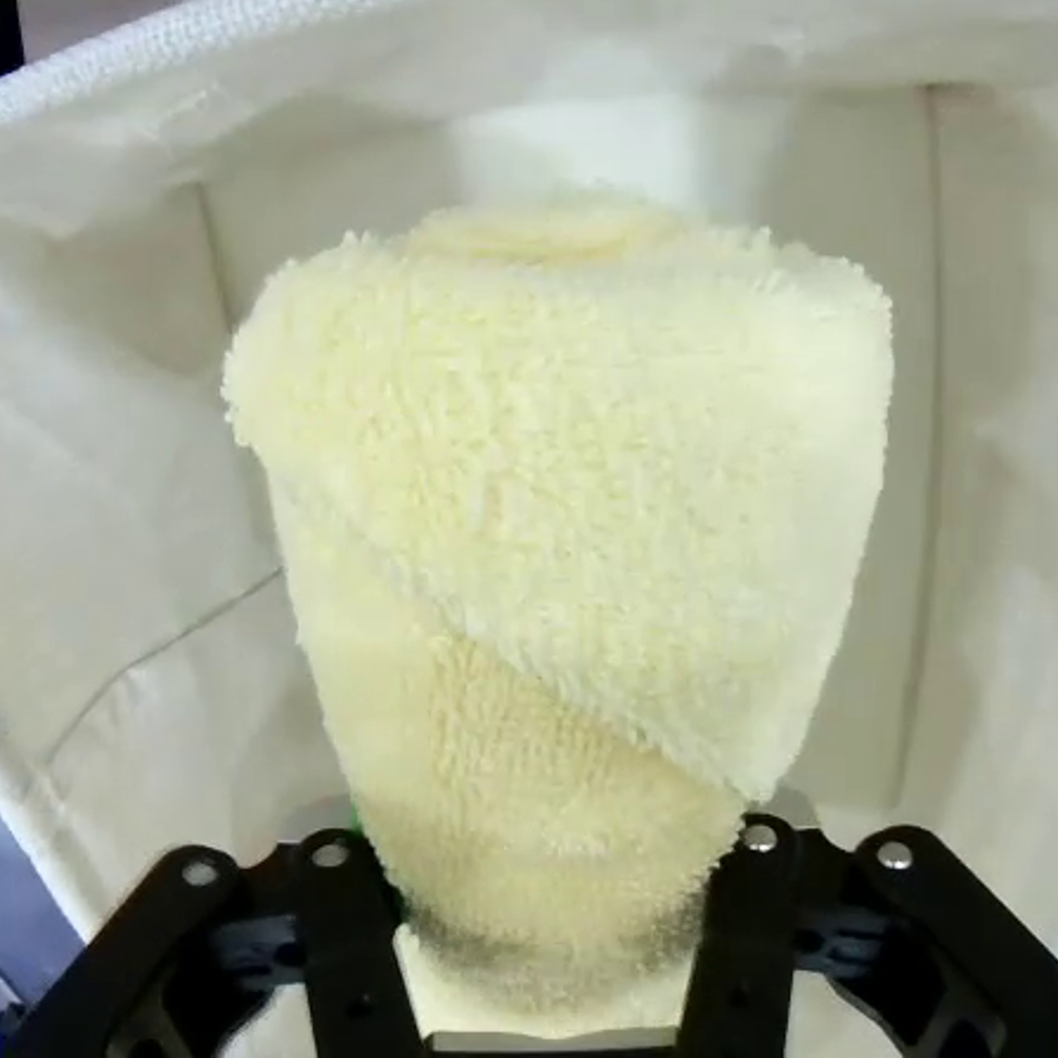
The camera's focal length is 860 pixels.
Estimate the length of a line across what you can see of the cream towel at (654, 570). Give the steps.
True size ~ 6.4 cm
Edge pixels: (317, 676), (875, 501)
Size in pixels = sqrt((875 - 317)**2 + (676 - 501)**2) = 585 px
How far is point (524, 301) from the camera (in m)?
0.08
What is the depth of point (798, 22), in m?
0.11
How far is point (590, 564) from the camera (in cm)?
8.1
